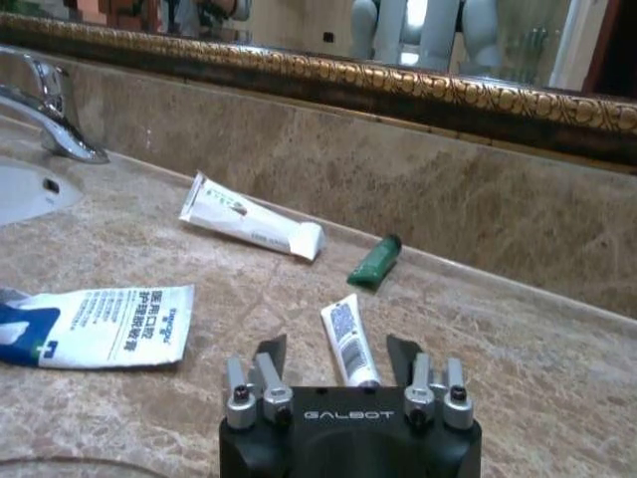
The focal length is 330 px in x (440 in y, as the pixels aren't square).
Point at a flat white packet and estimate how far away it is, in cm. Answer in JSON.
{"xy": [251, 218], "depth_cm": 39.0}
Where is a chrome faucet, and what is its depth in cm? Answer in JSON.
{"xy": [45, 111], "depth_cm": 54.0}
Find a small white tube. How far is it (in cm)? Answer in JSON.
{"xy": [347, 342], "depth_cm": 23.4}
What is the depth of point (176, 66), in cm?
55.2
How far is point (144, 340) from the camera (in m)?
0.21
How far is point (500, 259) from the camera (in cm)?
42.2
